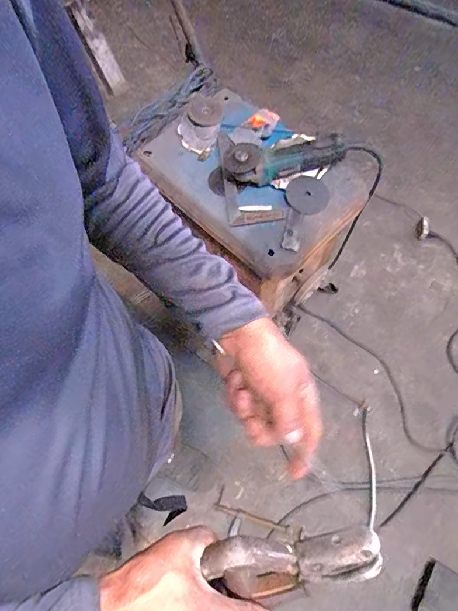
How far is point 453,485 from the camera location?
4.196 feet

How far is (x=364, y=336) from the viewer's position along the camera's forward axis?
59.14 inches

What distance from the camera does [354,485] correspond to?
127.8 cm

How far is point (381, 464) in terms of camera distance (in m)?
1.312

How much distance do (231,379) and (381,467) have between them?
1145 millimetres

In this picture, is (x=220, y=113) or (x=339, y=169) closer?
(x=339, y=169)

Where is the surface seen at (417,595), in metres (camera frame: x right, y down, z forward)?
(0.556, 0.853, 1.185)

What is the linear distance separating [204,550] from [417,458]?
1.168 metres

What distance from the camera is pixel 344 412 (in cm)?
138.1

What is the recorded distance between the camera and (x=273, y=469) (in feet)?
4.202

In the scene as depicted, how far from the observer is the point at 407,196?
1.830 meters

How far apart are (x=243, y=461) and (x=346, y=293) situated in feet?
2.407

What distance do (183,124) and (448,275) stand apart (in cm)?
117.2

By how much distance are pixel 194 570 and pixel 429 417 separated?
1236mm

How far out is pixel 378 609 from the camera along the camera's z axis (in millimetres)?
1176

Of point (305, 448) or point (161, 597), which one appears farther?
point (305, 448)

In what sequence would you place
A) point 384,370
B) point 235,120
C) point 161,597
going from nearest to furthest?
point 161,597 → point 235,120 → point 384,370

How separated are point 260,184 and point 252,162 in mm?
56

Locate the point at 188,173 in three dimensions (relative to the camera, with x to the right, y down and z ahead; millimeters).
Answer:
(-108, -354, 1085)

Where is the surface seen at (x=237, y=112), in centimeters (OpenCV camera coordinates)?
(2.3, -53.2, 111.1)

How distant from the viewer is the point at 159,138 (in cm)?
113.2

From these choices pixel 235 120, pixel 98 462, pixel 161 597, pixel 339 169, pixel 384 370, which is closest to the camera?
pixel 98 462
